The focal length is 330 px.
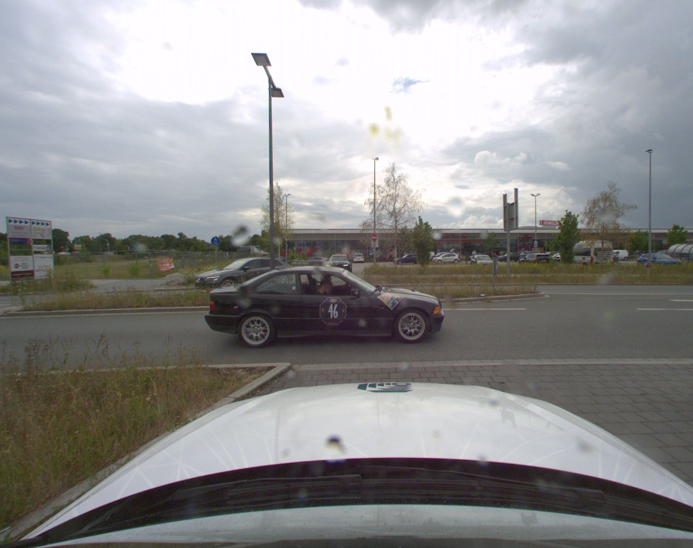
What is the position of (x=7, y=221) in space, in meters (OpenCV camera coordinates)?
(-15.26, -2.41, 16.56)

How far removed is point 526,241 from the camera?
228 feet

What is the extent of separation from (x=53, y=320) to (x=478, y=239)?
7118 centimetres

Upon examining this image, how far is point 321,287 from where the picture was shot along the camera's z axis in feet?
23.1

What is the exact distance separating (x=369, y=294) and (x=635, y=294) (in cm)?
1106

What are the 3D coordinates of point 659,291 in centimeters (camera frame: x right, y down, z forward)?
(1210, 70, 1156)

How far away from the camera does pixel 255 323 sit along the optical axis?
5980mm

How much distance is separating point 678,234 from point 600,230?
1395 inches

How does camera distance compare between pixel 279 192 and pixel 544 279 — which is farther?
pixel 279 192

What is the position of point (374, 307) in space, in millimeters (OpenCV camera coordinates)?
(511, 579, 5822)

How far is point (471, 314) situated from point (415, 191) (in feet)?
53.5

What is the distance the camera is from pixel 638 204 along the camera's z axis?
66.1 ft

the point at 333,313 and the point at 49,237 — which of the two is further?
the point at 49,237

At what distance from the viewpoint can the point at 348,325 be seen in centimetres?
585

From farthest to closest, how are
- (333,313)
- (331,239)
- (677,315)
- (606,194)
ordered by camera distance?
(331,239), (606,194), (677,315), (333,313)

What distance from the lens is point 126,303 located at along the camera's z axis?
10.3m

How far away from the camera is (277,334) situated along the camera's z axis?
5.87m

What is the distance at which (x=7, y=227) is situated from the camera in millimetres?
16545

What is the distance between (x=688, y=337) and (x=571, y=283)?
10.3 metres

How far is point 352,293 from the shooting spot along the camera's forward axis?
19.5 ft

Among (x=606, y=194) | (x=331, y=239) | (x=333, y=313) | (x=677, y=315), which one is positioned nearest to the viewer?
(x=333, y=313)

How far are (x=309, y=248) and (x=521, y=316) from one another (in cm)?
6306

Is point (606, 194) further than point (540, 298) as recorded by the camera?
Yes
